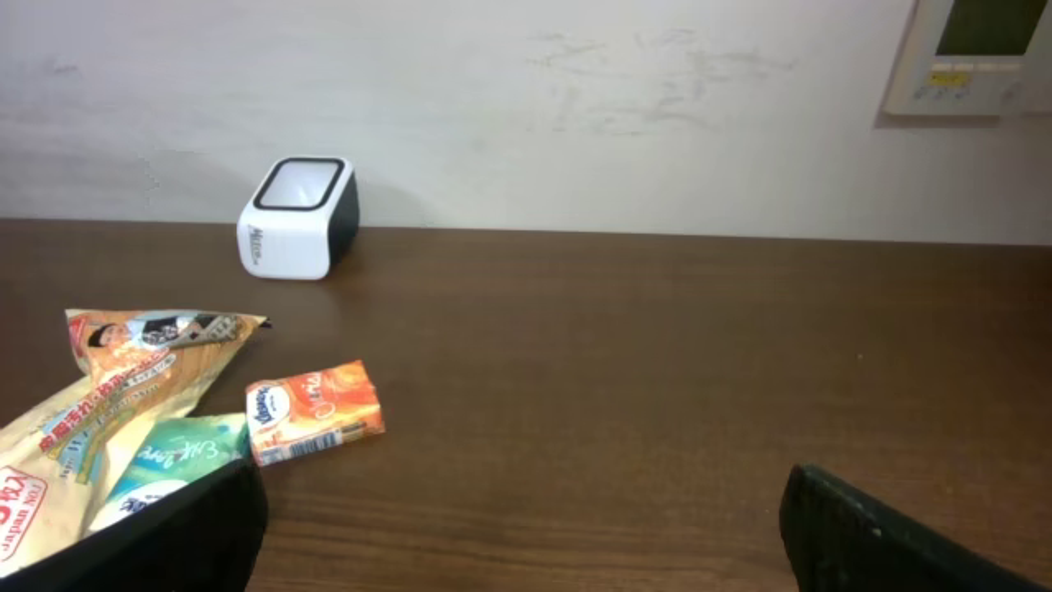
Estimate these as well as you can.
Operator: How long is the orange packet seen at x=313, y=413 in reality?
Robot: 0.074 meters
Operator: What's the actual width across the orange packet seen at x=313, y=413?
Robot: 0.048 meters
Operator: What is the distance between the yellow snack packet seen at x=155, y=354 and the green packet seen at x=191, y=444, measured point to point?
Robot: 0.071 meters
Operator: Could you estimate how far the green packet seen at x=191, y=444 is from the camera?
Robot: 0.291 meters
